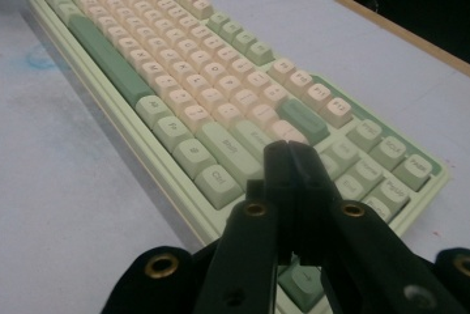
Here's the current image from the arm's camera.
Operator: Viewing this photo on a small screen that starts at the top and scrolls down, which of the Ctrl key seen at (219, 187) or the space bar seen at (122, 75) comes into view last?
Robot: the Ctrl key
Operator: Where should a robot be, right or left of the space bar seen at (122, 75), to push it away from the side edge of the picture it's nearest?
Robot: left
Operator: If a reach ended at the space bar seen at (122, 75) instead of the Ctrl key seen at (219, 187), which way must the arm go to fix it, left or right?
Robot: right
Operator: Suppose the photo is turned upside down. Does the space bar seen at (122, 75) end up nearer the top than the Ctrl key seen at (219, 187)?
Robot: no
